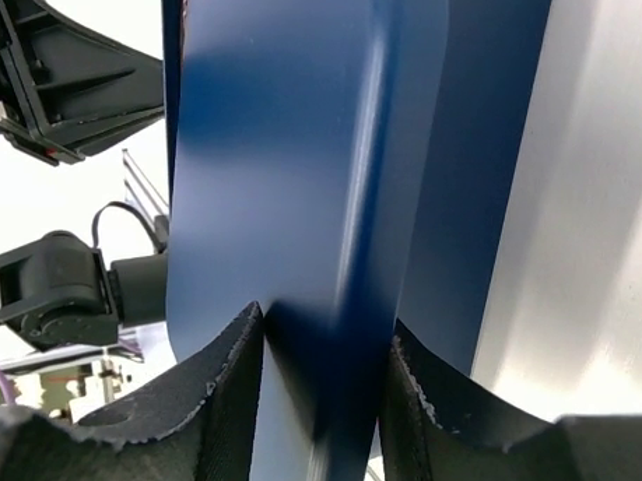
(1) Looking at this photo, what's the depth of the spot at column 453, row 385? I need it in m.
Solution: 0.090 metres
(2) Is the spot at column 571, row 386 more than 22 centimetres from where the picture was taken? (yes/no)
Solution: No
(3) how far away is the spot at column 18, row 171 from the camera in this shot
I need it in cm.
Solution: 69.8 centimetres
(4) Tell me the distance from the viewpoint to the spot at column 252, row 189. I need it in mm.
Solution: 156 millimetres
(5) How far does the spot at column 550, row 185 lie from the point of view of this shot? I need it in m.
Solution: 0.154 metres
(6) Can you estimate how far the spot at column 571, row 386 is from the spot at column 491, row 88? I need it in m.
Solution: 0.087 metres
